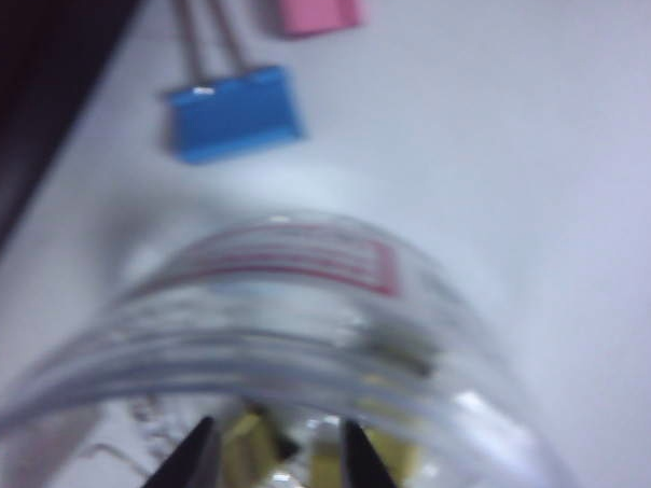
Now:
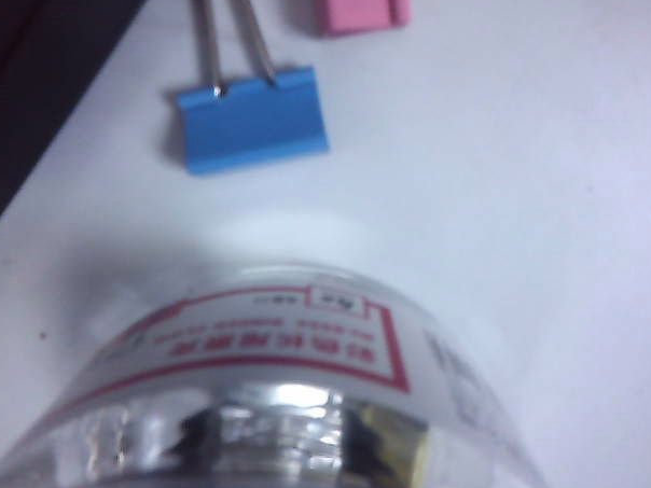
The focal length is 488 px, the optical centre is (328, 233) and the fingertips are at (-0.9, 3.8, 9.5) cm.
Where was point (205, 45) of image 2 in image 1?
[191, 52]
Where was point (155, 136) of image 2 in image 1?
[155, 131]
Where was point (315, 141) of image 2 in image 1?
[289, 130]
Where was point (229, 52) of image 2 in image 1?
[211, 56]
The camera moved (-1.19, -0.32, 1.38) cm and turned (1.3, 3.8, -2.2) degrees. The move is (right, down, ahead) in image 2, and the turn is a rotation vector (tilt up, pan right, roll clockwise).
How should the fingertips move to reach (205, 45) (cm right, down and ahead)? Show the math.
In image 1: (191, 52)
Lens distortion: small
Without the rotation = (191, 52) rotated by (-1.3, -3.8, 2.2) degrees = (164, 55)
Disparity in x = 164 - 205 = -41 px
Pixels from centre = 164 - 328 = -164 px
Depth = (focal length * move right - pixels from centre * move ahead) / disparity = (488 * (-1.19) - (-164) * 1.38) / (-41) = (-580.72 - (-226.32)) / (-41) = -354.4 / (-41) = 8.6 cm
Right of the camera = (x - centre x) * depth / focal length = (205 - 328) * 8.6 / 488 = -2.2 cm
Down from the camera = (y - centre y) * depth / focal length = (45 - 233) * 8.6 / 488 = -3.3 cm
From the fingertips = (right, down, depth) - fingertips = (-2.2, -3.3, 8.6) - (-0.9, 3.8, 9.5) = (-1.3, -7.1, -0.9) cm
If I closed now, would that point be between the fingertips? no
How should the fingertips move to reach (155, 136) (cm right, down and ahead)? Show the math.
In image 1: (155, 131)
Lens distortion: small
Without the rotation = (155, 131) rotated by (-1.3, -3.8, 2.2) degrees = (123, 133)
Disparity in x = 123 - 155 = -32 px
Pixels from centre = 123 - 328 = -205 px
Depth = (focal length * move right - pixels from centre * move ahead) / disparity = (488 * (-1.19) - (-205) * 1.38) / (-32) = (-580.72 - (-282.9)) / (-32) = -297.82 / (-32) = 9.3 cm
Right of the camera = (x - centre x) * depth / focal length = (155 - 328) * 9.3 / 488 = -3.3 cm
Down from the camera = (y - centre y) * depth / focal length = (136 - 233) * 9.3 / 488 = -1.8 cm
From the fingertips = (right, down, depth) - fingertips = (-3.3, -1.8, 9.3) - (-0.9, 3.8, 9.5) = (-2.4, -5.6, -0.2) cm
If I closed now, would that point be between the fingertips? no
